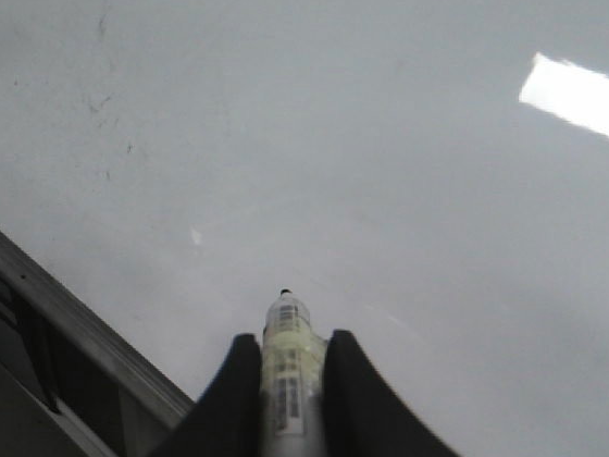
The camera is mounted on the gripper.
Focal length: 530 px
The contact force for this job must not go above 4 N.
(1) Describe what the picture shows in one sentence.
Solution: A dark gripper holds a pale marker with a dark tip in front of a plain whitish board-like surface, with a dark edge at the lower left and a bright reflection at the upper right.
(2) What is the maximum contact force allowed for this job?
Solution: 4 N
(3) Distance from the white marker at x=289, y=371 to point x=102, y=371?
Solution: 225 millimeters
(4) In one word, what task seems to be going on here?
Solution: Writing
